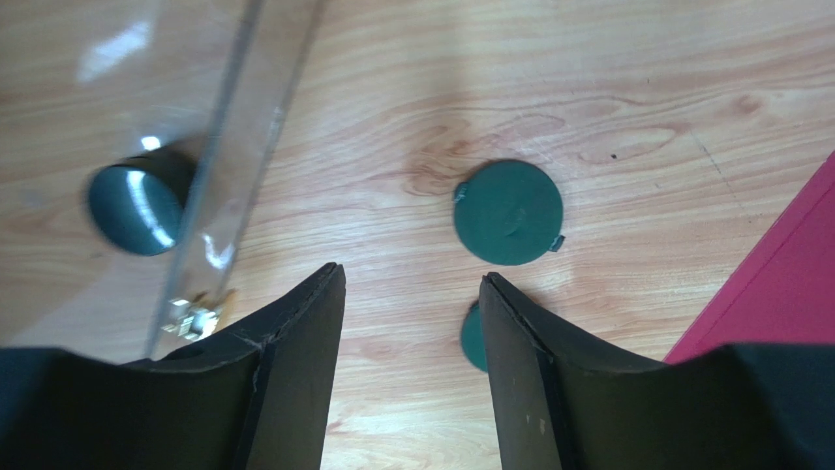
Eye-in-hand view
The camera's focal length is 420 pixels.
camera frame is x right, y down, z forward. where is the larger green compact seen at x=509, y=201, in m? [0.048, -0.016, 0.208]
